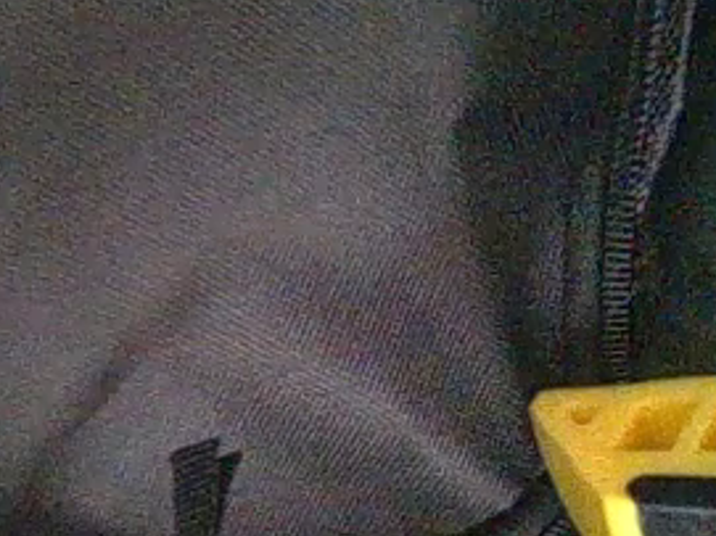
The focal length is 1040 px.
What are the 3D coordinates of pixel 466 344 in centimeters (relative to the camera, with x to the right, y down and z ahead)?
(1.8, 1.3, 17.9)

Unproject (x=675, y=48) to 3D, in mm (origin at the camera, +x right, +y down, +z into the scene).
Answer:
(46, -32, 165)

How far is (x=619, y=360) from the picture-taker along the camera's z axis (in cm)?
17.0

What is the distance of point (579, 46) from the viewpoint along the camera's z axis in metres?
0.176

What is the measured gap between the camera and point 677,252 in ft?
0.534

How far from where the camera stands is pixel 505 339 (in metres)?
0.179

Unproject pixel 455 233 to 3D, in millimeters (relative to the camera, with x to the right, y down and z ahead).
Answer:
(15, -5, 175)

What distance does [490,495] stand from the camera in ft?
0.611

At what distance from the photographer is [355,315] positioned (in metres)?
0.172

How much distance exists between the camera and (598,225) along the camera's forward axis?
0.171 meters

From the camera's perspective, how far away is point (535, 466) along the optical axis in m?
0.187

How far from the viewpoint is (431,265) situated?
0.175 m
